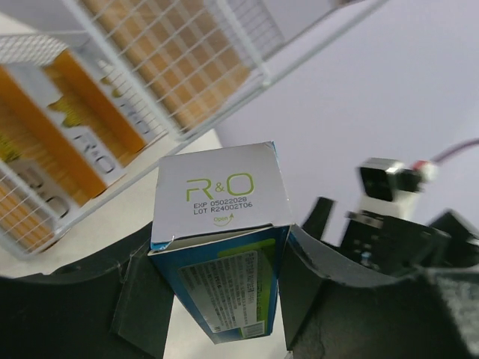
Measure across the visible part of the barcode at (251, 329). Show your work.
Physical span ≈ 1.4 cm
Endpoints: (243, 332), (263, 327)
Apparent span = √((263 - 243)² + (332 - 327)²) = 21 px
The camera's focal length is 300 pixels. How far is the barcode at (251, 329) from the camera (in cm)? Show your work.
Distance from the camera = focal length · physical span / apparent span = 300 · 1.4 / 21 = 20.0 cm
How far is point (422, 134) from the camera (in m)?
0.715
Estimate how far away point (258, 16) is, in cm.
42.8
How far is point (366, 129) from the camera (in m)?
0.769
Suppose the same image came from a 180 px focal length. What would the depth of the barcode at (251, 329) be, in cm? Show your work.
Distance from the camera = focal length · physical span / apparent span = 180 · 1.4 / 21 = 12.0 cm
